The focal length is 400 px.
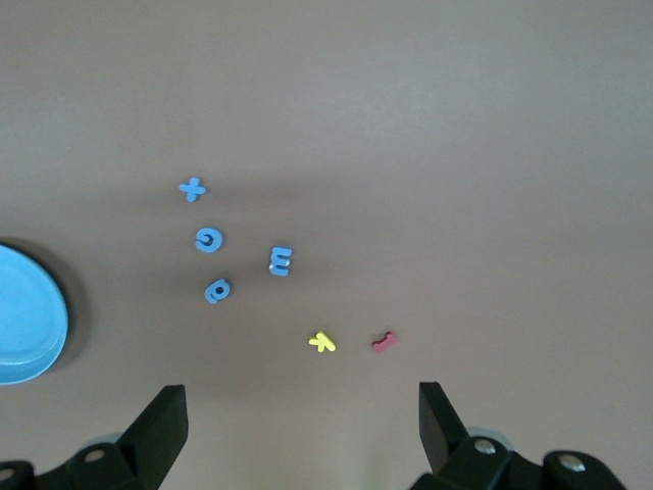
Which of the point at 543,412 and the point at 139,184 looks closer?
the point at 139,184

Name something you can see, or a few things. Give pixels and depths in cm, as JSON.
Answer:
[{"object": "blue letters", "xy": [209, 240], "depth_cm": 50.1}]

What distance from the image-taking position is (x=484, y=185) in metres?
0.492

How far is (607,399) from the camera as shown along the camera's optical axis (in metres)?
0.575

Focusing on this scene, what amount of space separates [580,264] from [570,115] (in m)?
0.193

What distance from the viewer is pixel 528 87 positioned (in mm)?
463

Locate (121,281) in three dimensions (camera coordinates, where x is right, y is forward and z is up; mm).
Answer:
(-272, 517, -46)

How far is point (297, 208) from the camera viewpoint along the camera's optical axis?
497 millimetres

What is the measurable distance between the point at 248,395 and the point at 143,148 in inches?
14.21

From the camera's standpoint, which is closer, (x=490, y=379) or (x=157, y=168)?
(x=157, y=168)

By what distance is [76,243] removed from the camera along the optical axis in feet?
1.651

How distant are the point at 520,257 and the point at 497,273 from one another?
36 millimetres

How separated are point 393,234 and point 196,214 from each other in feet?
0.822

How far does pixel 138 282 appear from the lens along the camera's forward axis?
0.518m

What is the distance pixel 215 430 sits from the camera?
57.8 centimetres

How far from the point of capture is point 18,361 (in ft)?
1.743

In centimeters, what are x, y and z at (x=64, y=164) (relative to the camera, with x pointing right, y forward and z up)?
(-32.3, 47.8, 10.0)

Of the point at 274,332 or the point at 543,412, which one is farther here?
the point at 543,412
